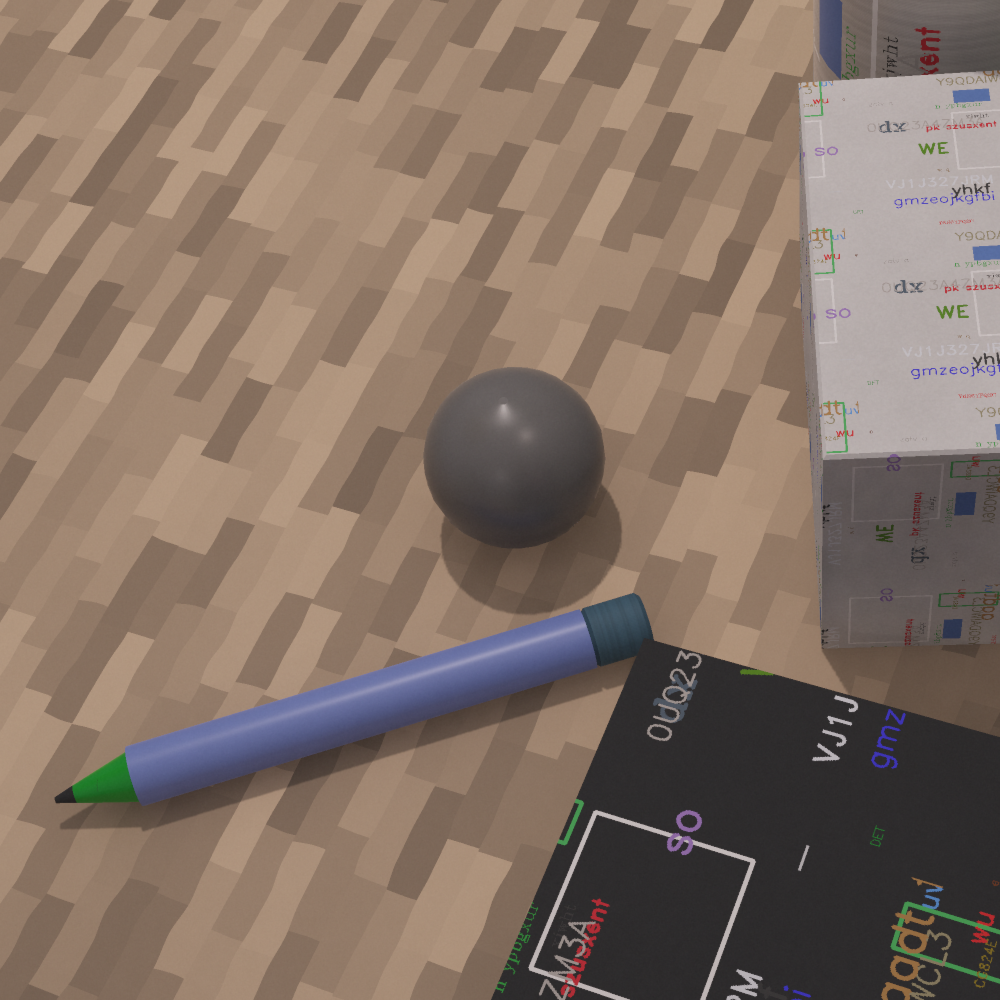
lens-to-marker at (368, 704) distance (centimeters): 48.5
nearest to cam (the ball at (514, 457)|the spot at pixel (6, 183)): ball at (514, 457)
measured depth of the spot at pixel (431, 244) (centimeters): 59.0
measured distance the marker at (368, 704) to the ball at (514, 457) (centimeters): 6.8
